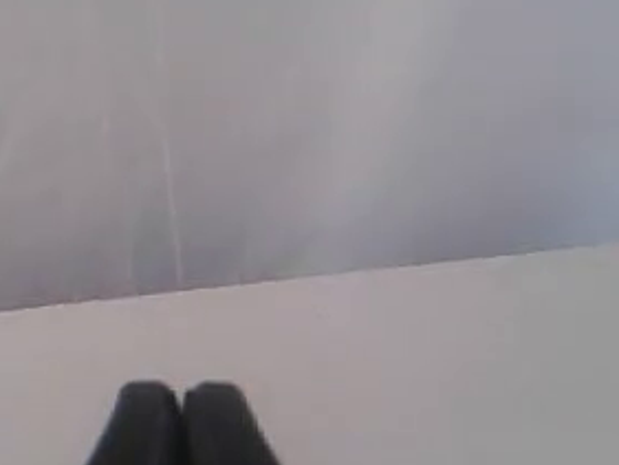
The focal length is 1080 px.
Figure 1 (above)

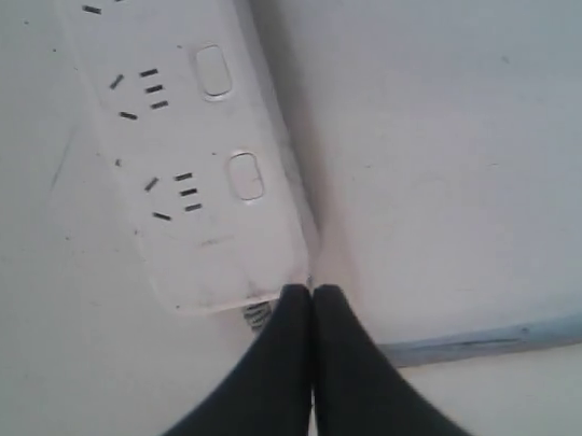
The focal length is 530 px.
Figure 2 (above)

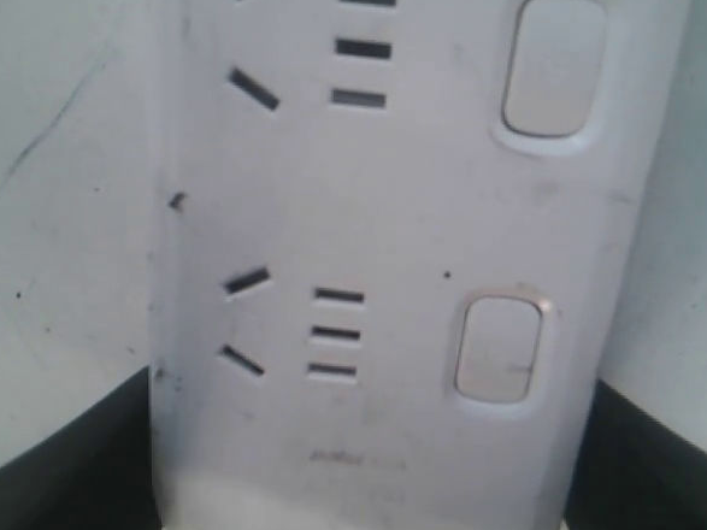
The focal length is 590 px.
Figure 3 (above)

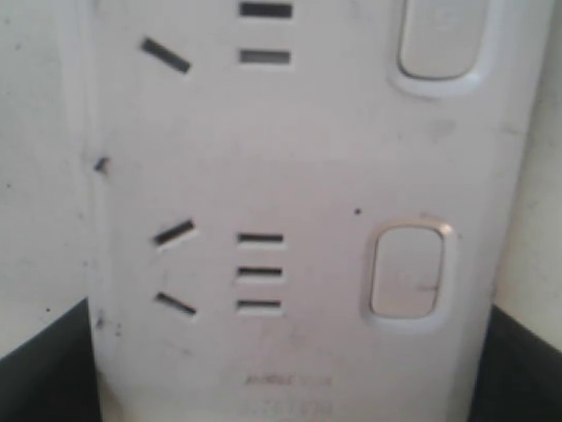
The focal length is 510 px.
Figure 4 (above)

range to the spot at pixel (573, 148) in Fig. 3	0.07m
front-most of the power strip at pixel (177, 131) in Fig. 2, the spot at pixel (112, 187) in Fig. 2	the power strip at pixel (177, 131) in Fig. 2
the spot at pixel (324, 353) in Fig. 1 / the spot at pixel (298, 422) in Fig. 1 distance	0.08m
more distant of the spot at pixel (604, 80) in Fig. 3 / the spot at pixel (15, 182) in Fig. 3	the spot at pixel (15, 182) in Fig. 3
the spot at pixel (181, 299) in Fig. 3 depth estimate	0.08m
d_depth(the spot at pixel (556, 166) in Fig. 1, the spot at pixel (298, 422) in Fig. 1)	0.23m
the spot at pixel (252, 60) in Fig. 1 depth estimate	0.72m
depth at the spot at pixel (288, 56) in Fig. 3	0.07m
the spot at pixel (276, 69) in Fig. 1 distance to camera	0.73m
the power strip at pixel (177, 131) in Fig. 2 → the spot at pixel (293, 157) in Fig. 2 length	0.05m
